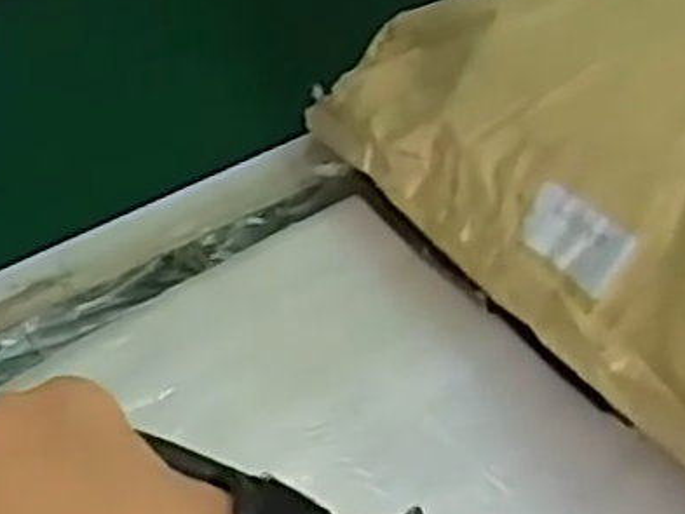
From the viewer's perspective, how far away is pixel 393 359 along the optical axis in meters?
0.701

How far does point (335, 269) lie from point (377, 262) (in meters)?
0.033

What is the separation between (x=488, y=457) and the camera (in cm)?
66.6

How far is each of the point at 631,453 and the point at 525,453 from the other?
0.062m

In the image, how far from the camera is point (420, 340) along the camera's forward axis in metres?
0.708

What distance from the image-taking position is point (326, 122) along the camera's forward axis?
2.434ft

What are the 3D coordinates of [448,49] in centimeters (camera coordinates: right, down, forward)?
(5.6, -12.0, 69.6)

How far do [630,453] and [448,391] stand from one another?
106 millimetres

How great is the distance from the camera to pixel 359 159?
28.59 inches

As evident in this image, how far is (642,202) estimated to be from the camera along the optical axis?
2.022 ft

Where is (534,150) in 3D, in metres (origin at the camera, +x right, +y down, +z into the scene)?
(0.097, -0.055, 0.644)

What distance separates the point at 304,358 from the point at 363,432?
0.192 ft

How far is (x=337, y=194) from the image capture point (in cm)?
77.1

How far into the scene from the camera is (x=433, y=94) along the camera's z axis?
68.4 centimetres

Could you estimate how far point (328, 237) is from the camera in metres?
0.732

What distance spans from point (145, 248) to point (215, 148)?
101 millimetres

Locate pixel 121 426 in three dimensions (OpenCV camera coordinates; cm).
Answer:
(-6.3, 4.8, 30.5)
